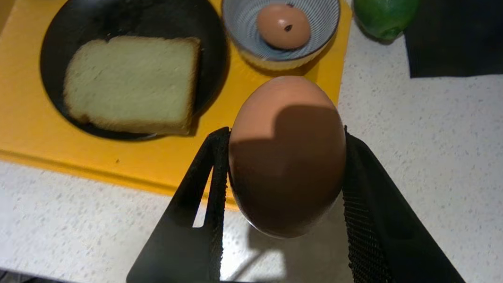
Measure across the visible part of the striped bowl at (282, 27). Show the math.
Physical size ≈ 10.8 cm
Edges: (225, 27), (336, 27)
Apparent size = 336 - 225 = 111 px
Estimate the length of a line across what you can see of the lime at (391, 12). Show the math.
Physical size ≈ 6.1 cm
Edges: (354, 12), (415, 12)
Apparent size = 415 - 354 = 61 px
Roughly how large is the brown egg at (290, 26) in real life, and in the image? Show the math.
Physical size ≈ 5.3 cm
Edges: (257, 26), (309, 26)
Apparent size = 309 - 257 = 52 px
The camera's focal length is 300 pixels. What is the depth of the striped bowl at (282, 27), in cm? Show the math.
Depth = focal length * physical size / apparent size = 300 * 10.8 / 111 = 29.2 cm
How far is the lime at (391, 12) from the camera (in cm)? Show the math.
Depth = focal length * physical size / apparent size = 300 * 6.1 / 61 = 30.0 cm
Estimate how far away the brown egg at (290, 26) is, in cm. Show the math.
Depth = focal length * physical size / apparent size = 300 * 5.3 / 52 = 30.6 cm
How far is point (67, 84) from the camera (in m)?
0.309
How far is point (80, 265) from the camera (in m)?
0.301
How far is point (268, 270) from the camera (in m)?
0.302
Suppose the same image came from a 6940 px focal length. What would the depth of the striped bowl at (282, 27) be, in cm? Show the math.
Depth = focal length * physical size / apparent size = 6940 * 10.8 / 111 = 675.2 cm
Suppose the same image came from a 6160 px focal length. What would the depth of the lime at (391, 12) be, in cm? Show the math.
Depth = focal length * physical size / apparent size = 6160 * 6.1 / 61 = 616.0 cm
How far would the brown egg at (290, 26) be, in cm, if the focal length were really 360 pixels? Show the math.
Depth = focal length * physical size / apparent size = 360 * 5.3 / 52 = 36.7 cm
